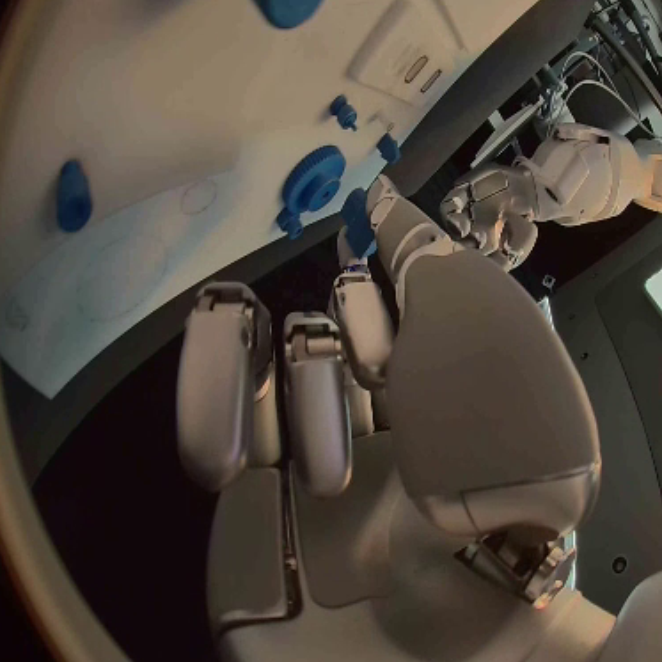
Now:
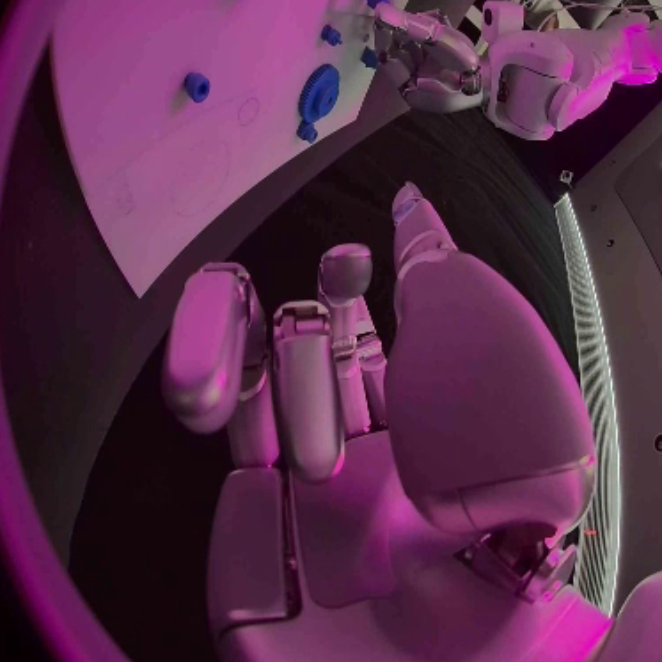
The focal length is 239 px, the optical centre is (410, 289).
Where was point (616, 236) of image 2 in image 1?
[591, 350]
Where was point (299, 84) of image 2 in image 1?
[286, 164]
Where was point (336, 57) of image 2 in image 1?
[345, 142]
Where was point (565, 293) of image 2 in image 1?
hidden
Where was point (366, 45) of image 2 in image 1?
[387, 132]
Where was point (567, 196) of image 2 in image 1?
[546, 299]
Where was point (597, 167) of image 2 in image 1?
[579, 277]
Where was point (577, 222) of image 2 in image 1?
[553, 329]
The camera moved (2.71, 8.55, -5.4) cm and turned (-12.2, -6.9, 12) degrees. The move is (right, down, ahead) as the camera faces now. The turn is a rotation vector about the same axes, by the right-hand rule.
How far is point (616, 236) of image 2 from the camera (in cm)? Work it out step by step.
Same point in image 1: (591, 350)
Lens distortion: too large to triangulate
Depth: about 159.5 cm
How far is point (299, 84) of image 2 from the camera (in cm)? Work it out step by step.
Same point in image 1: (286, 164)
Lens distortion: too large to triangulate
Depth: about 19.7 cm
